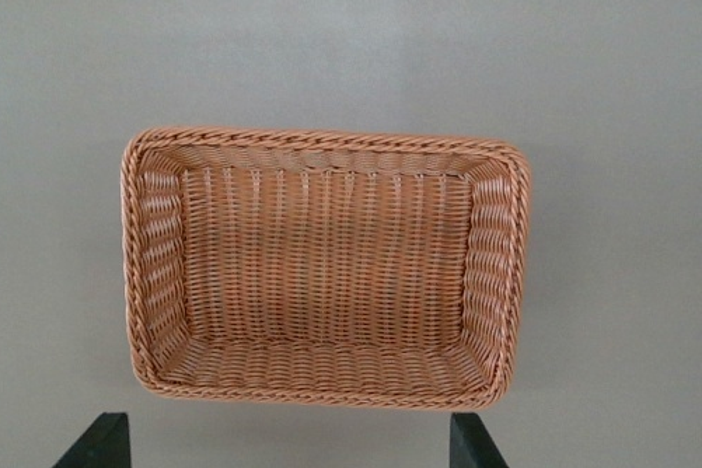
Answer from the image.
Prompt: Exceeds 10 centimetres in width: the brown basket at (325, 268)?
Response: Yes

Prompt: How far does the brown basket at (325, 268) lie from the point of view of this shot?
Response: I'd say 52.8 centimetres.

